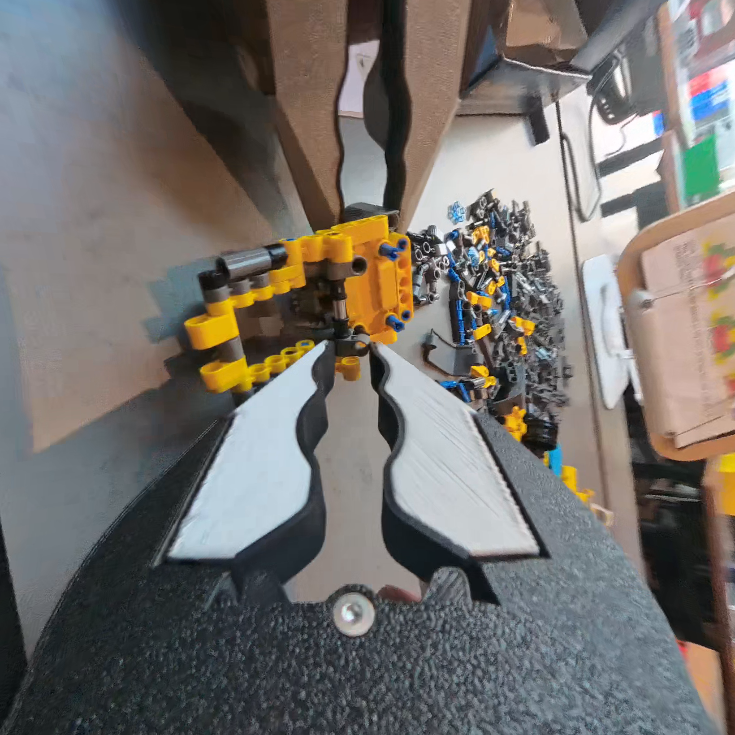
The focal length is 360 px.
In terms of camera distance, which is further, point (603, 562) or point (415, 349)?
point (415, 349)

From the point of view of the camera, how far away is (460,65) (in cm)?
13.8

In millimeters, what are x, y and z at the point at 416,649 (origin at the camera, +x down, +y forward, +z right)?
(38, 46, 7)

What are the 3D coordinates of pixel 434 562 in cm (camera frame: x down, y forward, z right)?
(3.7, 6.7, 1.3)

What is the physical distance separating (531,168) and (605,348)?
0.990 feet

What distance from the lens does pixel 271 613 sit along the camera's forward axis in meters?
0.049

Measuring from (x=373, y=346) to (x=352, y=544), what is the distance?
0.380 ft

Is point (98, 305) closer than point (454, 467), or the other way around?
point (454, 467)

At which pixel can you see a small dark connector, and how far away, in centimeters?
[352, 346], 14.7 centimeters

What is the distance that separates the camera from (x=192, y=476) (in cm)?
7.6

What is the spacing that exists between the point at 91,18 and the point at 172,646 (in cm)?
19.6

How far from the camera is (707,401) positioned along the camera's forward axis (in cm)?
47.3

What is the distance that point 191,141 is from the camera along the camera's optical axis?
0.152m

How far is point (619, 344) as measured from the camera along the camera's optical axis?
1.989 ft

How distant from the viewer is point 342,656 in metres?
0.046

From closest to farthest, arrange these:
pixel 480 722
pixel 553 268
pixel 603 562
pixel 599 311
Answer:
pixel 480 722, pixel 603 562, pixel 553 268, pixel 599 311

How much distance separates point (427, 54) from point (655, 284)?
42.0 cm

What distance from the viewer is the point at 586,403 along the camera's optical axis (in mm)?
494
